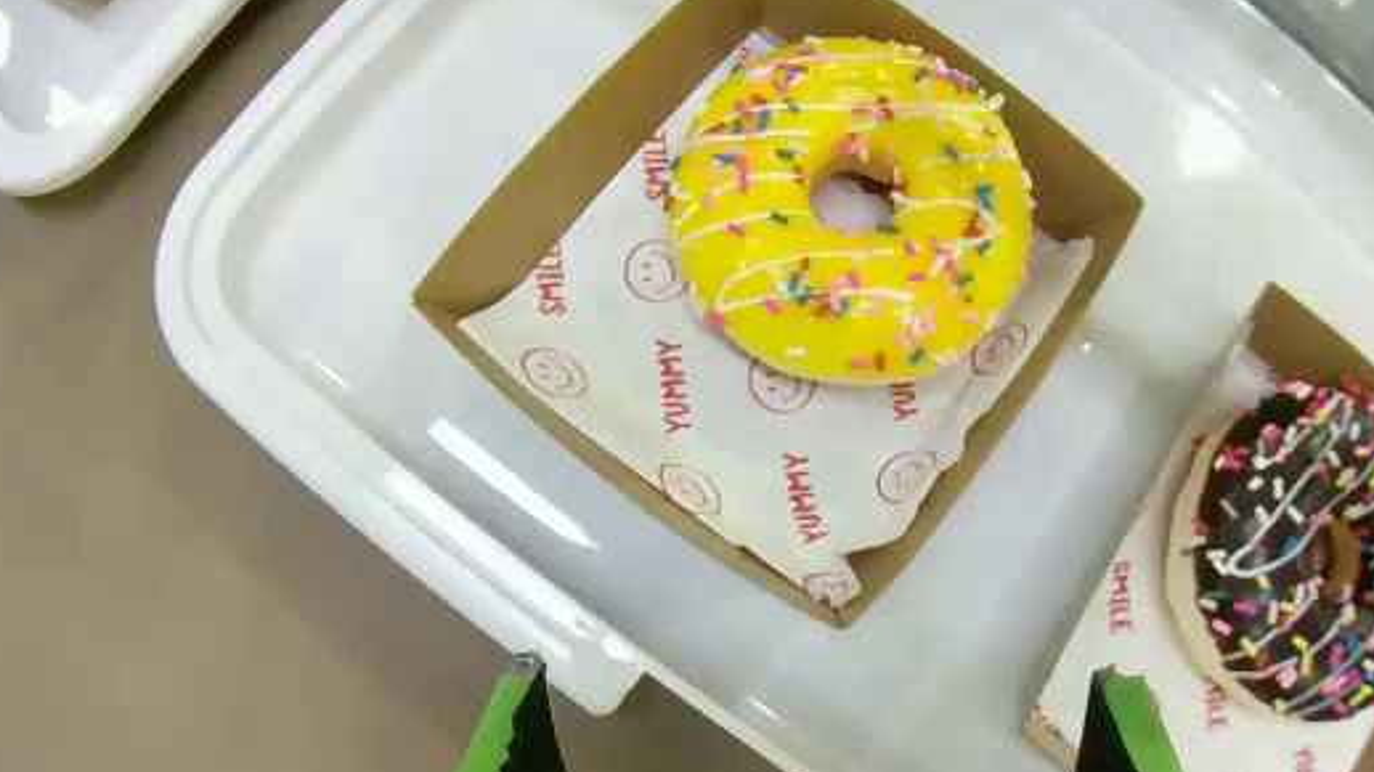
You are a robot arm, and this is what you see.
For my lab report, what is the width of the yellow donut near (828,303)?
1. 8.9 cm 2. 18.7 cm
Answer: 1. 8.9 cm
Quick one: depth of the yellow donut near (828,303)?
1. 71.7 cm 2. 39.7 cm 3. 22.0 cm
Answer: 3. 22.0 cm
